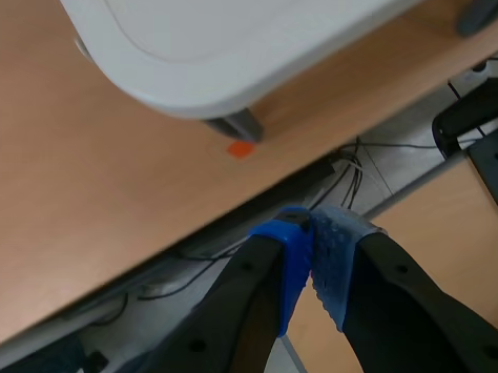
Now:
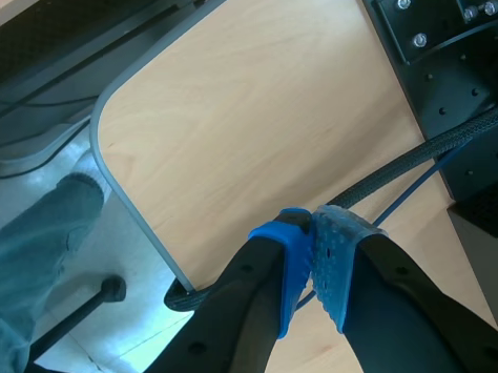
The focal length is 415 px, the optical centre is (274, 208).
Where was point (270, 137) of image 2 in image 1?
hidden
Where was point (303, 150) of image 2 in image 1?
hidden
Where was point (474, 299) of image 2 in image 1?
out of view
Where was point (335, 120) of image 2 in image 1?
[478, 303]
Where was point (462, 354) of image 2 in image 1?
on the gripper
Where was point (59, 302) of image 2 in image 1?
out of view
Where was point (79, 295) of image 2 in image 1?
out of view
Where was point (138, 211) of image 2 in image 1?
[304, 369]
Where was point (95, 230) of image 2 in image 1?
hidden
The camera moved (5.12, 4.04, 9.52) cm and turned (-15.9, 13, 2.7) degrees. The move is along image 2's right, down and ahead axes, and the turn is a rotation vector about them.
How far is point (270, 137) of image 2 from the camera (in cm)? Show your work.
In image 1: hidden, so can't triangulate
Estimated depth ≈ 33.8 cm
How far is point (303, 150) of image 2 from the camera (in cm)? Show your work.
In image 1: hidden, so can't triangulate
Estimated depth ≈ 34.4 cm
